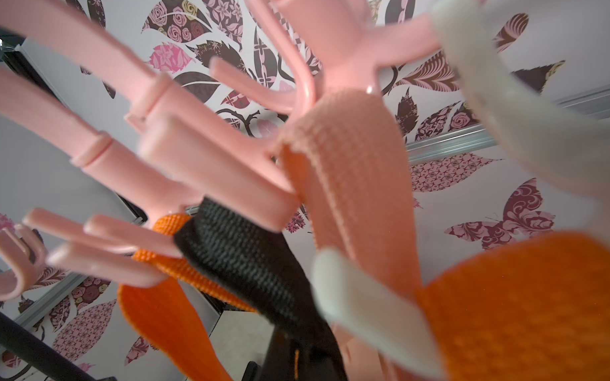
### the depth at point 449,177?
The range from the camera to point 449,177 is 44.8 centimeters.

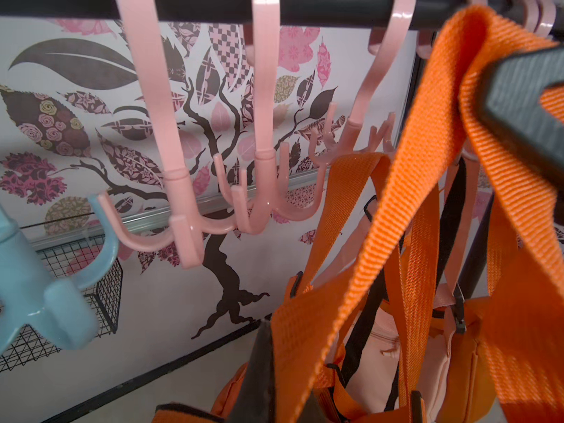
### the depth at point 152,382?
The range from the camera to point 152,382 is 60.1 centimeters.

